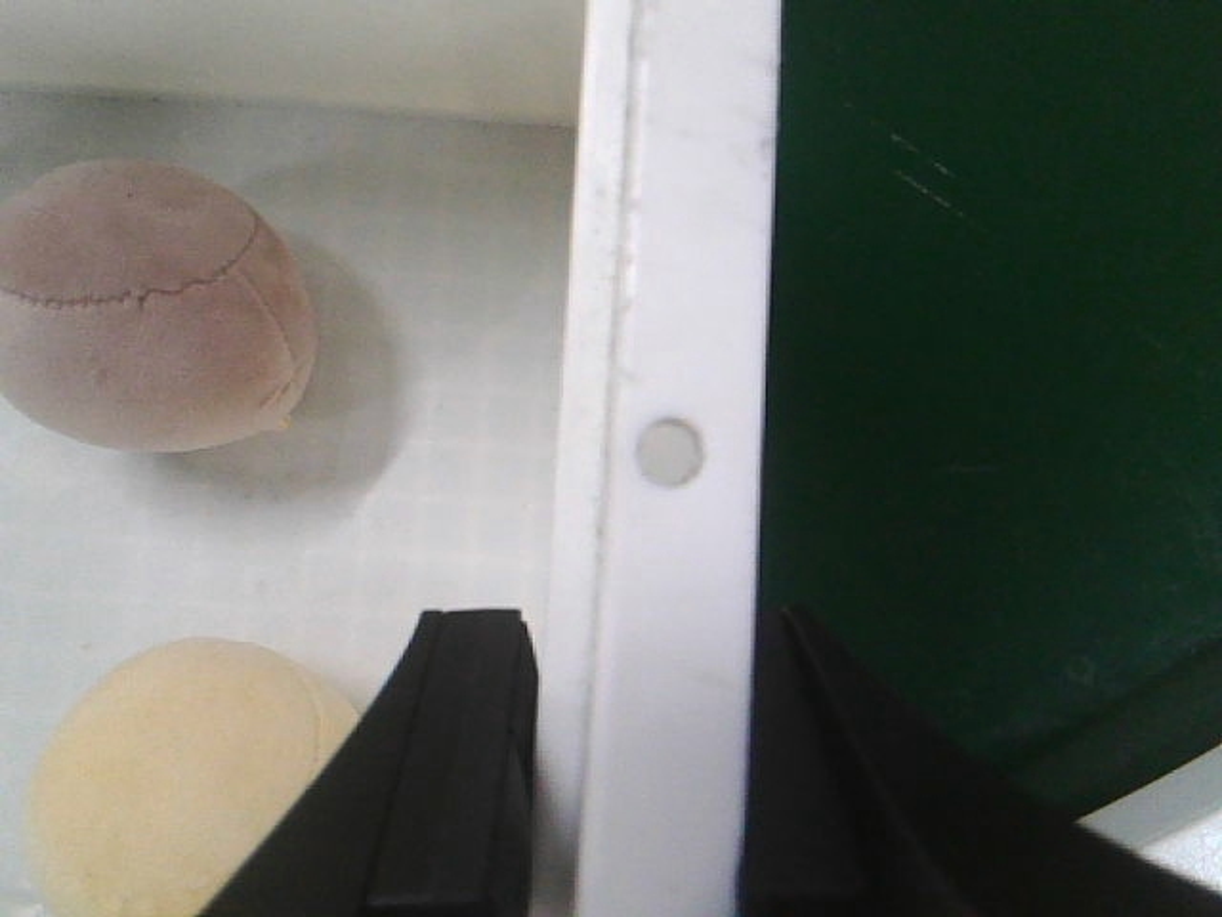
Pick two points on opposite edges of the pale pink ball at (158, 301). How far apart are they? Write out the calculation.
Actual size ≈ 7.5 cm
Edges: (158, 165), (158, 451)
Apparent size = 451 - 165 = 286 px
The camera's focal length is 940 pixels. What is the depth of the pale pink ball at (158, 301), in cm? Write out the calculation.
Depth = focal length × actual size / apparent size = 940 × 7.5 / 286 = 24.7 cm
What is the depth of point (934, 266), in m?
0.347
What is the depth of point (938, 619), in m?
0.318
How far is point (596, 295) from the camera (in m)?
0.091
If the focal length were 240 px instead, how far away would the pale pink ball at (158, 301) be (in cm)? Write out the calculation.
Depth = focal length × actual size / apparent size = 240 × 7.5 / 286 = 6.3 cm
